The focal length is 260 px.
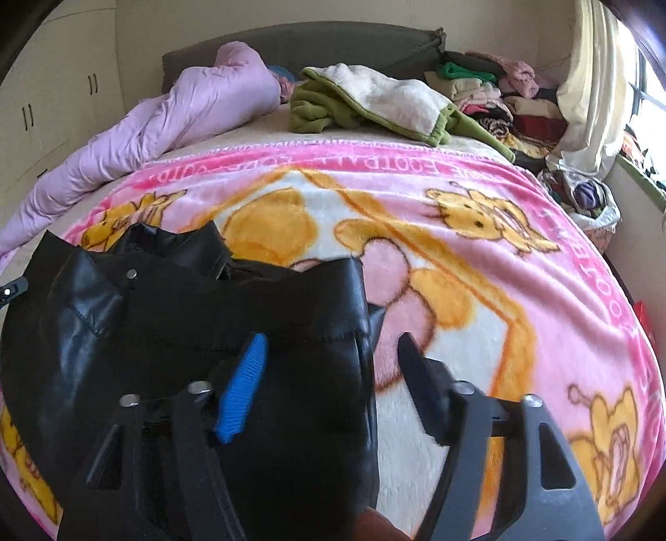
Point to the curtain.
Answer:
[591, 83]

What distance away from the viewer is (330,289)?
139 millimetres

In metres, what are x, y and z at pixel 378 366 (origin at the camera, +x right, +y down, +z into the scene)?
(0.034, 0.067, 0.174)

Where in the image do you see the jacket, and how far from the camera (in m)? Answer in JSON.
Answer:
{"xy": [187, 333], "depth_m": 0.143}

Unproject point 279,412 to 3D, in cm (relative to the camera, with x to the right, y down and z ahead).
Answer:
(-2.6, 7.1, 11.5)

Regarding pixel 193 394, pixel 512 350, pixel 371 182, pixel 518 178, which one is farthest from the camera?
pixel 518 178

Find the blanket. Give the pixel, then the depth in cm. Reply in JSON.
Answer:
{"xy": [541, 291], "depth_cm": 20.7}

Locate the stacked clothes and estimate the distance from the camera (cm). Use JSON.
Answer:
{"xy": [500, 96], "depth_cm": 93.6}

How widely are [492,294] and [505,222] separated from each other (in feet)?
0.57

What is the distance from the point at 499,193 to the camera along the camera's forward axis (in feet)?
1.26

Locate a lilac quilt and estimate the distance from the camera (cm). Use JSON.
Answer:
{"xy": [187, 112], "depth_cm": 58.5}

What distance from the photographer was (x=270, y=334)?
0.438 feet

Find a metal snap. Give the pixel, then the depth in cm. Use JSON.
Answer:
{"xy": [132, 274], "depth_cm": 17.3}

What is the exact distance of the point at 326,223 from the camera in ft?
0.97

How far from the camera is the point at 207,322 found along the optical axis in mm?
145

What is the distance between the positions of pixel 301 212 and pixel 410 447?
275mm

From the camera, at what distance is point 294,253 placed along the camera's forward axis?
0.864ft

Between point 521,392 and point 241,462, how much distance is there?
0.20 meters

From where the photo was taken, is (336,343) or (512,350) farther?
(512,350)

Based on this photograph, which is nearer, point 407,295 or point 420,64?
point 407,295

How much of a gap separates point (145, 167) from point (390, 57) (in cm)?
161.4

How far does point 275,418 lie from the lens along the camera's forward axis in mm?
113

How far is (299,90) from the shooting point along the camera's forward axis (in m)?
0.65
